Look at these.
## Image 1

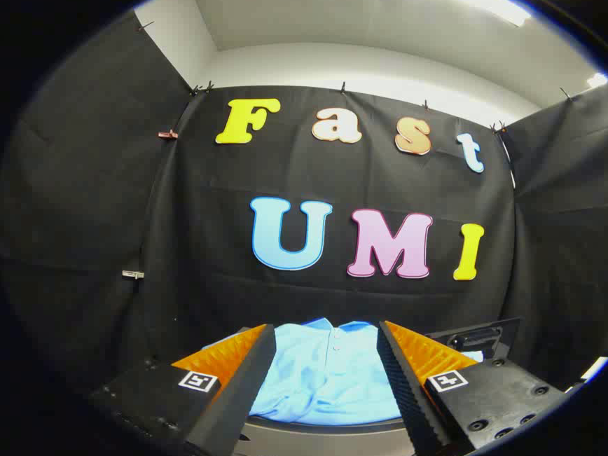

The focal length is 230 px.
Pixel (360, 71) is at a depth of one hundred six centimetres.
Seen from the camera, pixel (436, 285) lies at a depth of eighty-five centimetres.
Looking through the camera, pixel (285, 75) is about one hundred seven centimetres away.
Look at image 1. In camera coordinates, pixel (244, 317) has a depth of eighty-seven centimetres.
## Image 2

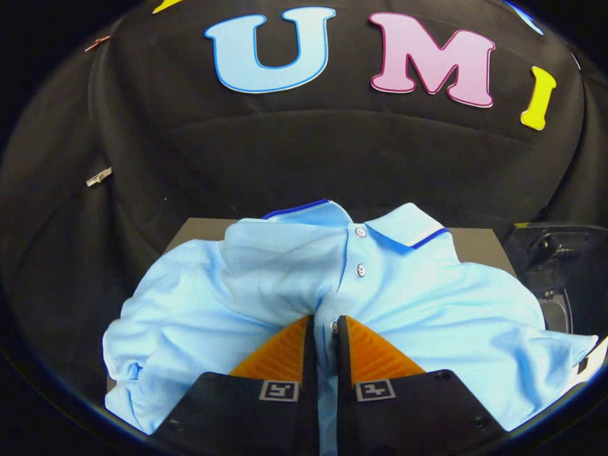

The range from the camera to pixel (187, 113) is fifty-four centimetres.
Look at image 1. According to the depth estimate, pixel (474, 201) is ninety centimetres from the camera.
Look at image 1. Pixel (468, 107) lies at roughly one hundred one centimetres from the camera.
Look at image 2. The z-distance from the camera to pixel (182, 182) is seventy-three centimetres.
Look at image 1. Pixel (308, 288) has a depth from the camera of eighty-eight centimetres.
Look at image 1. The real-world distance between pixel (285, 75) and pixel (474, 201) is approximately one hundred thirty-eight centimetres.
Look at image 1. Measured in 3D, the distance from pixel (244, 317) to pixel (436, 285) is eighty-five centimetres.
